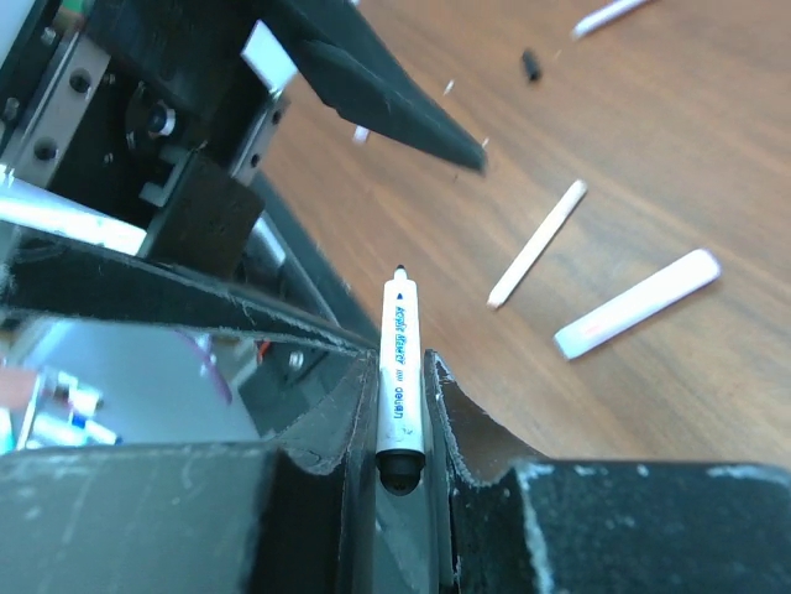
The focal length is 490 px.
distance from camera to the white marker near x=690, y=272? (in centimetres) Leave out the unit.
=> 33.1
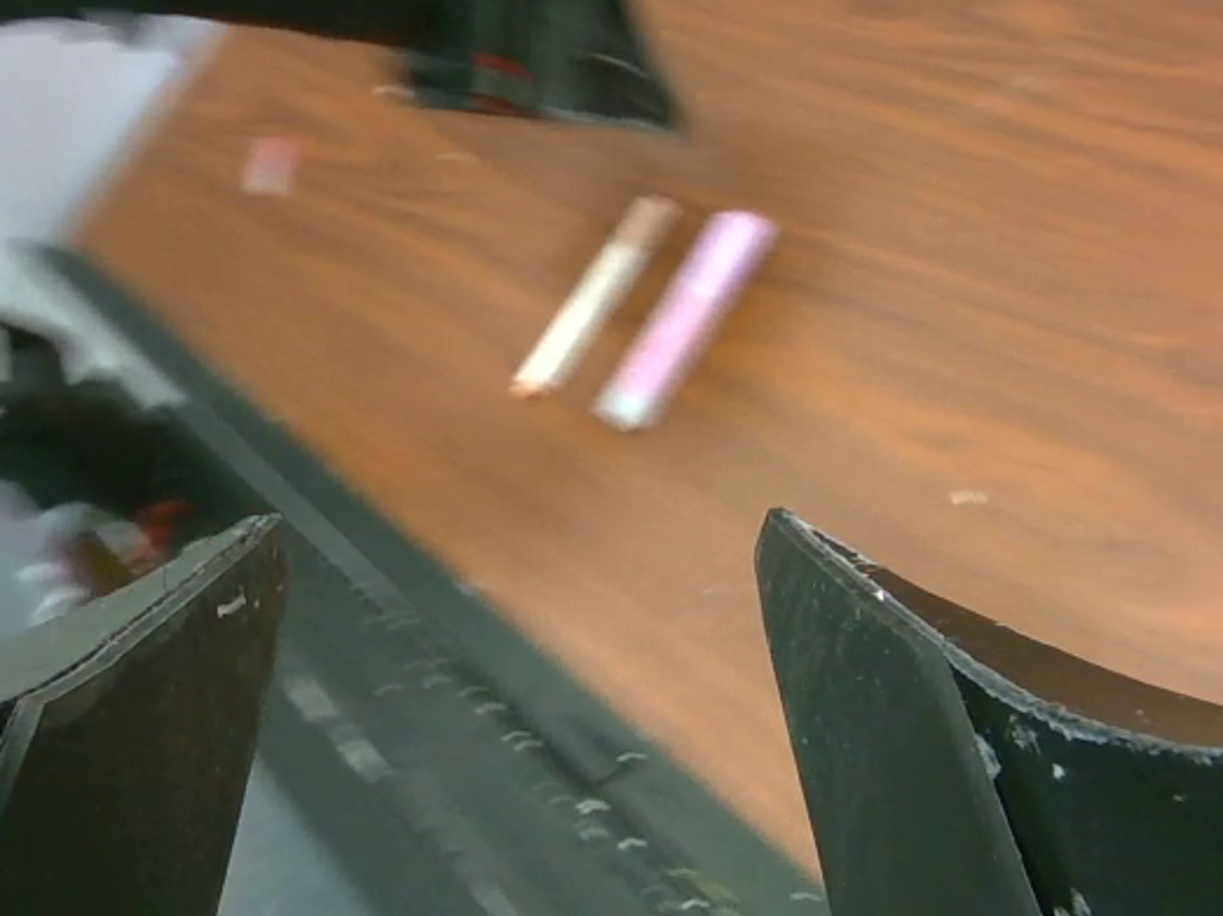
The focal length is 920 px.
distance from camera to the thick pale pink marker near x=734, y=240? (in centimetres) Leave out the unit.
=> 44.1
